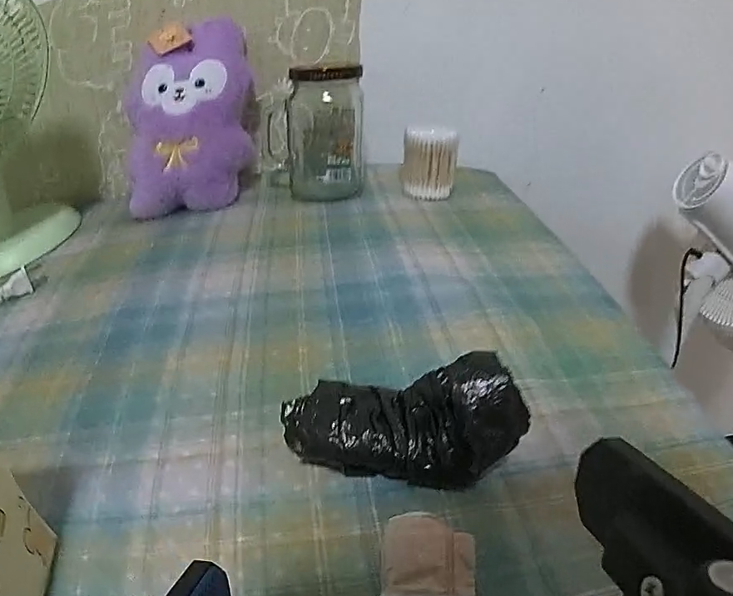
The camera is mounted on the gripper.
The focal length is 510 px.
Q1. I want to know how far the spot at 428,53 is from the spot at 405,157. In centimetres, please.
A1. 15.4cm

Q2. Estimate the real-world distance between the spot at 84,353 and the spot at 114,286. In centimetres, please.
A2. 9.1cm

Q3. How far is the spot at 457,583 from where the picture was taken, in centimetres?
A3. 15.4cm

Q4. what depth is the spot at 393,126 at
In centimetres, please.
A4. 60.0cm

